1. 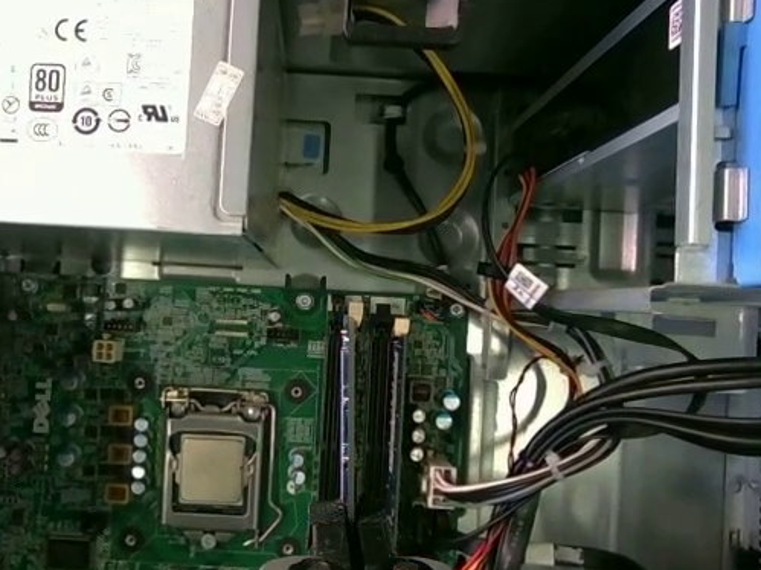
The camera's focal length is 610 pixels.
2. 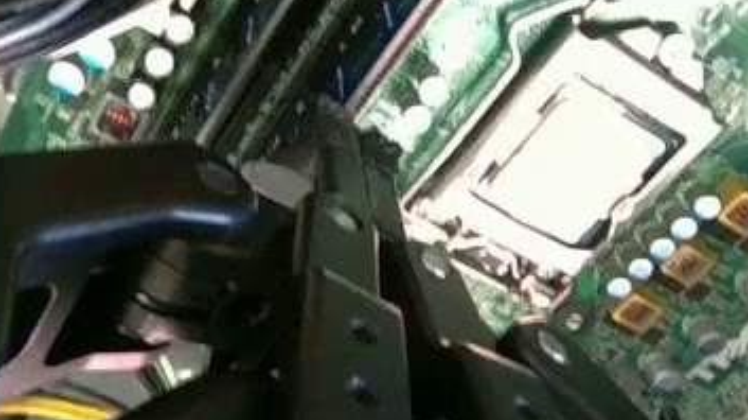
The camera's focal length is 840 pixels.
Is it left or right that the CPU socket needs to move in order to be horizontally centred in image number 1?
Right
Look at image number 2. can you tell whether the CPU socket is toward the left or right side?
Right
